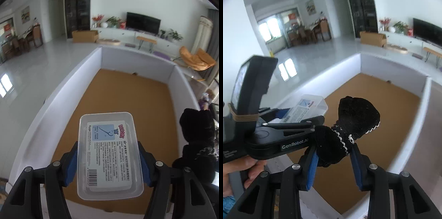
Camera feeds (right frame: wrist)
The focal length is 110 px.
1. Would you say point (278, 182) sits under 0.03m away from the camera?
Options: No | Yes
No
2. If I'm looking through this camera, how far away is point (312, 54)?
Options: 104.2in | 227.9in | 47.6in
104.2in
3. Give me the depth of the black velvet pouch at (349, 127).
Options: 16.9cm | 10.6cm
10.6cm
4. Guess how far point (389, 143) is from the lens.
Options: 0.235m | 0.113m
0.235m
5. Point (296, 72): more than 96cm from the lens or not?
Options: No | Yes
Yes
